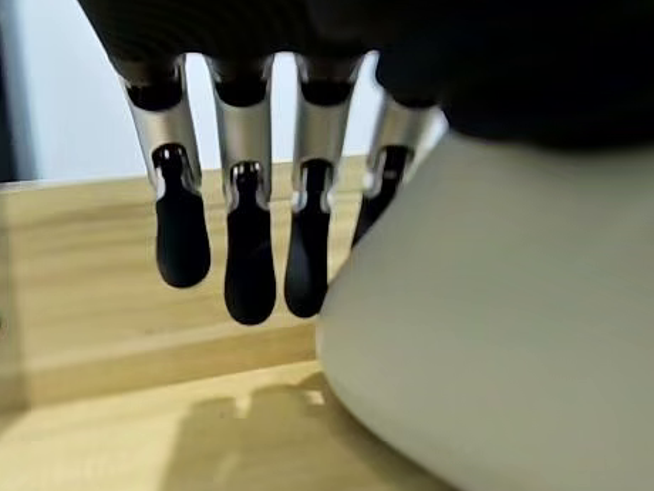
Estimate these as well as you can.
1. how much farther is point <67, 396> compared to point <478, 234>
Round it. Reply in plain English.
The depth offset of point <67, 396> relative to point <478, 234> is 7 cm.
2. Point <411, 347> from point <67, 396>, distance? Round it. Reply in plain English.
The estimated distance from point <67, 396> to point <411, 347> is 12 cm.
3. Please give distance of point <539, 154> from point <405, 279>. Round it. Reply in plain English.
Measured in 3D, the distance from point <539, 154> to point <405, 279> is 3 cm.
